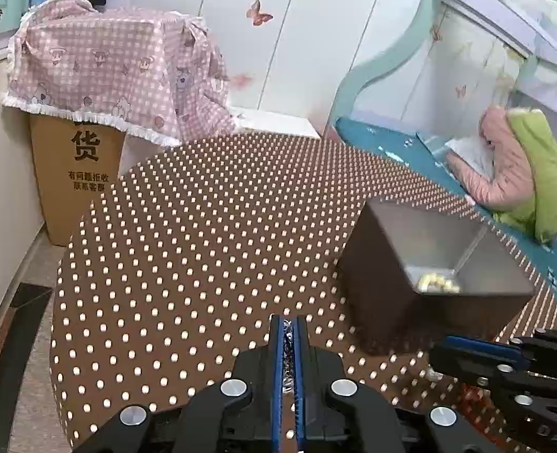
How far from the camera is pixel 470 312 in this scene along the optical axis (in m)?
0.183

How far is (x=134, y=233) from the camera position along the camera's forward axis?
0.786 ft

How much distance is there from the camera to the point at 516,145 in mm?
1103

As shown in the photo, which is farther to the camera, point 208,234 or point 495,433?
point 208,234

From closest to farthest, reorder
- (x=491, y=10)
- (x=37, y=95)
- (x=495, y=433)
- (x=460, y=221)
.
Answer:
1. (x=495, y=433)
2. (x=460, y=221)
3. (x=37, y=95)
4. (x=491, y=10)

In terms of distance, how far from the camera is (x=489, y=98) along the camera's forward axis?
62.09 inches

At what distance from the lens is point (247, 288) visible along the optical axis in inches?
8.84

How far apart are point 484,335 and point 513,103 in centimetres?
208.5

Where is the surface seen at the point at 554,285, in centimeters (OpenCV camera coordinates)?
(108.0, 21.5, 89.8)

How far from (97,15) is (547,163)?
1.816 meters

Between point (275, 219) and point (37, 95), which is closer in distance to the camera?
point (275, 219)

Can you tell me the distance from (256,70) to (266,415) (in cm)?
159.6

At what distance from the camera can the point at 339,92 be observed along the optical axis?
1.534 metres

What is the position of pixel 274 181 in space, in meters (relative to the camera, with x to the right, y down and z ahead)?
(-0.004, -0.050, 0.355)

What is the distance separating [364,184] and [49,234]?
3.871ft

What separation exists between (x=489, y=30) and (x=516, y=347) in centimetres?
197.4

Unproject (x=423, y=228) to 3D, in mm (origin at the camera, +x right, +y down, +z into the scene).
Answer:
(124, 1, 255)

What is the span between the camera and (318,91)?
1.544m

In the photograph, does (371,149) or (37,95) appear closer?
(37,95)

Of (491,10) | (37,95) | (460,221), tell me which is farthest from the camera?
(491,10)

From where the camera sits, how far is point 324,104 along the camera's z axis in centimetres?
158.9

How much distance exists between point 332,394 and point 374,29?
67.02 inches

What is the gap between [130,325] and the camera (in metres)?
0.175
